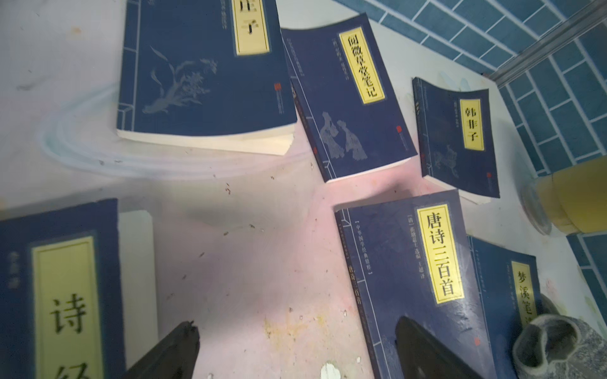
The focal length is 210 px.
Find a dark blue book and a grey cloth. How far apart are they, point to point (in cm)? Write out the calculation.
Dark blue book: at (351, 116), depth ≈ 24.5 cm
Grey cloth: at (547, 342), depth ≈ 24.2 cm
Offset in the image plane ≈ 33.0 cm
Depth offset = 24.5 - 24.2 = 0.3 cm
Distance = sqrt(offset in the image plane^2 + depth offset^2) = sqrt(33.0^2 + 0.3^2) = 33.0 cm
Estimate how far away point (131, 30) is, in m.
0.171
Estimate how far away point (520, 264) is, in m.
0.295
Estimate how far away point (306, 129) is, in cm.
22.5
